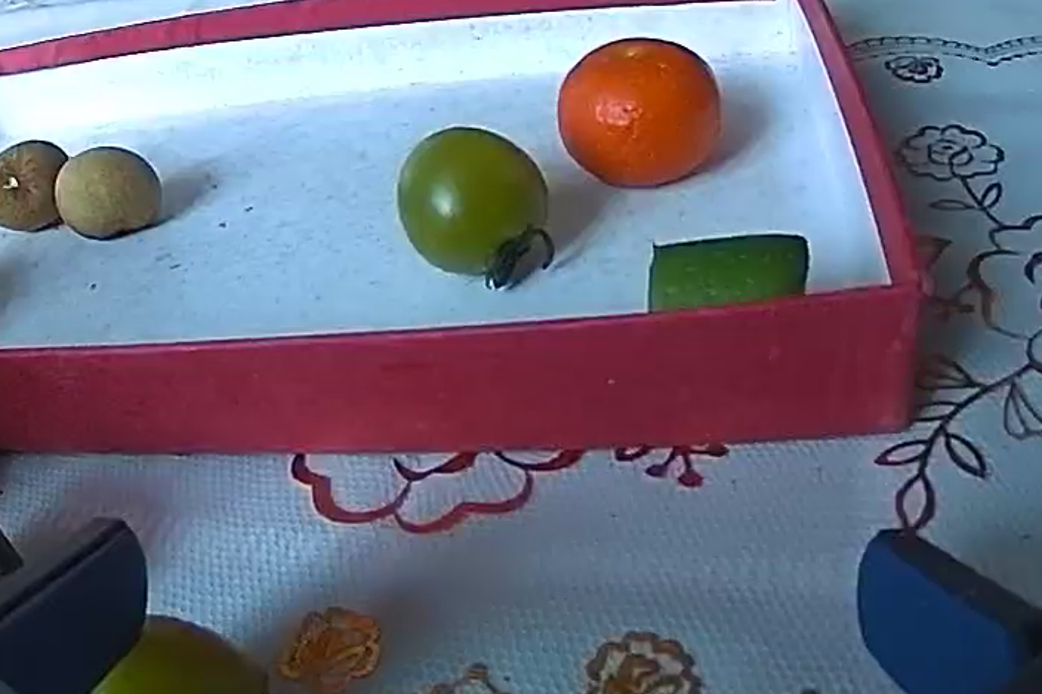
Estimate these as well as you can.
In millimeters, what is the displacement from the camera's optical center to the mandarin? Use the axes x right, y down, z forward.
[35, -38, 270]
